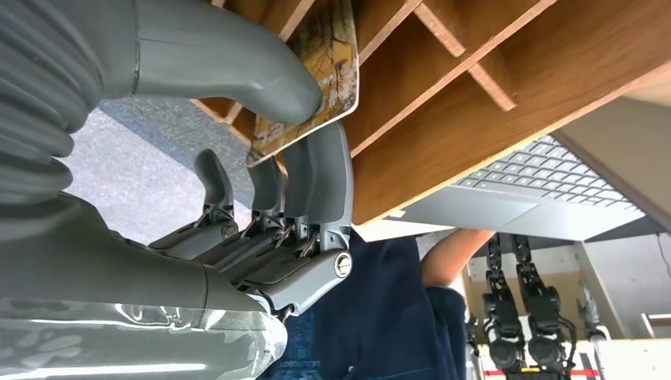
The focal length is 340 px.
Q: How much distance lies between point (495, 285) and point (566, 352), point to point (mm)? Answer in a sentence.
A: The distance from point (495, 285) to point (566, 352) is 447 mm.
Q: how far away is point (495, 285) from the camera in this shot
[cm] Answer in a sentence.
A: Point (495, 285) appears at a camera distance of 191.0 cm.
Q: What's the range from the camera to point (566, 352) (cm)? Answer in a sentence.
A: In camera coordinates, point (566, 352) has a depth of 155.7 cm.
